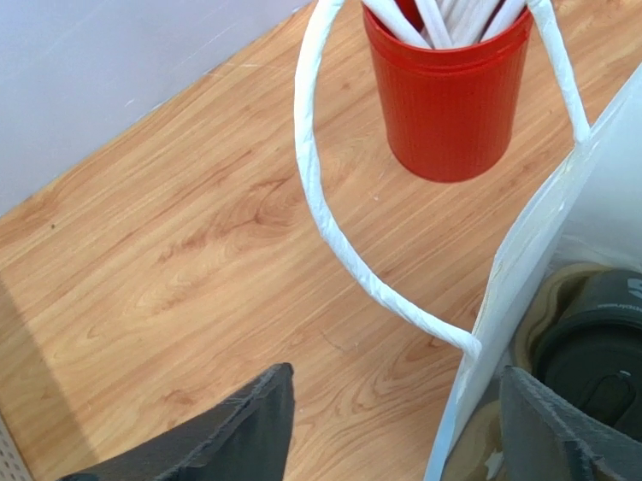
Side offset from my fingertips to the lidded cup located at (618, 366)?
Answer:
right 11.8 centimeters
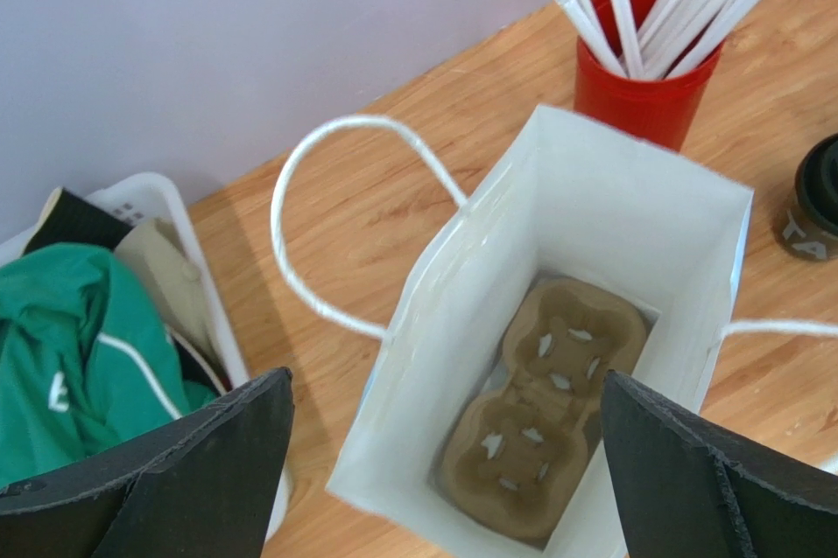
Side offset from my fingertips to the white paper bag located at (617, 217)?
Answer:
right 10.1 centimeters
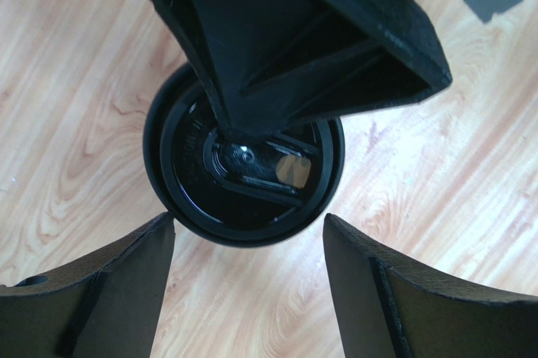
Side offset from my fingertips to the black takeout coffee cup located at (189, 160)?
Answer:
left 2.4 centimeters
